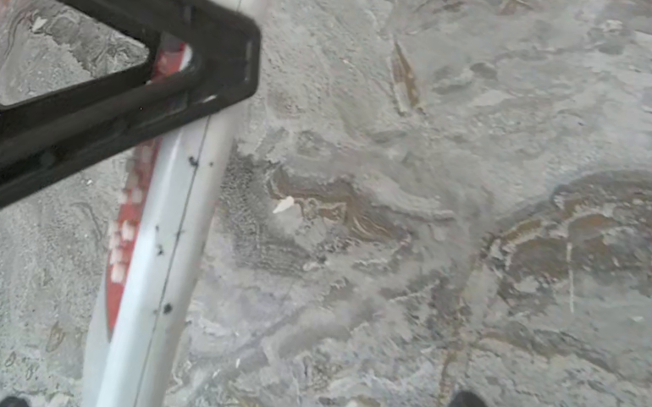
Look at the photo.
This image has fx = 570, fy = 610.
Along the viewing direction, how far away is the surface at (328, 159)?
31.7 centimetres
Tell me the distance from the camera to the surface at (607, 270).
24.6 centimetres
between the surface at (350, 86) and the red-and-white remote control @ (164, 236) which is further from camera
the surface at (350, 86)
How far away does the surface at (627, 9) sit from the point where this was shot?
29.3 centimetres
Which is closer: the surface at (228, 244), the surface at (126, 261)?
the surface at (126, 261)
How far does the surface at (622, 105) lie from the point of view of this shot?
27.3 centimetres
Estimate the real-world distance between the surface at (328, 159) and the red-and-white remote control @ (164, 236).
19.6 centimetres
